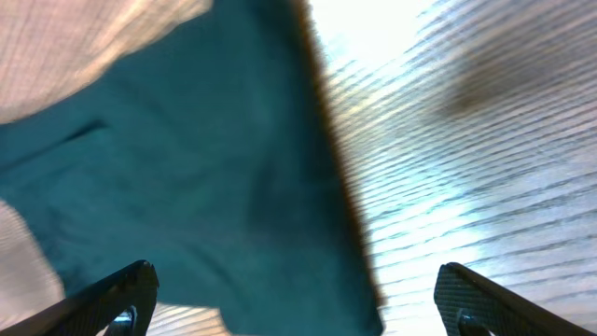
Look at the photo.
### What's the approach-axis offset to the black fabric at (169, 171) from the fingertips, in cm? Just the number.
10.2

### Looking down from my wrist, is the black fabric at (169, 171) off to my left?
Yes

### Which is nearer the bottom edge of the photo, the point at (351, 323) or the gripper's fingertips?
The point at (351, 323)

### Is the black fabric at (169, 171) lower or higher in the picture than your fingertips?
Higher

